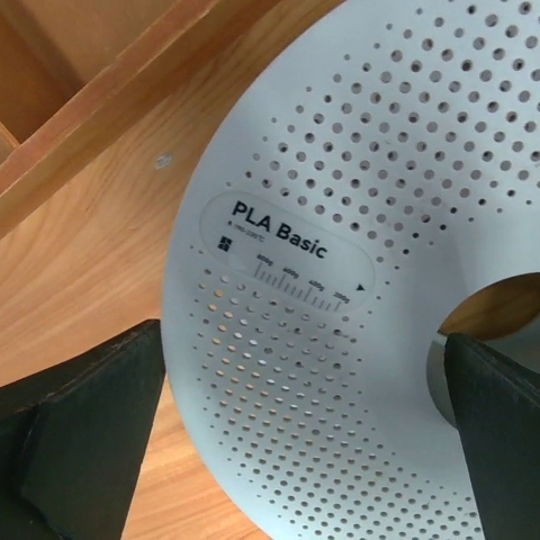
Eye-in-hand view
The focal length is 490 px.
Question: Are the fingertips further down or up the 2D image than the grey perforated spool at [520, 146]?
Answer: down

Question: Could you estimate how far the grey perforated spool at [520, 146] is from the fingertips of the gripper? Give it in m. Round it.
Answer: roughly 0.08 metres

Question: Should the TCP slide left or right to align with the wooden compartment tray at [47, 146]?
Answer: left

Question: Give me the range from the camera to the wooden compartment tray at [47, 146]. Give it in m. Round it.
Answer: roughly 0.13 metres

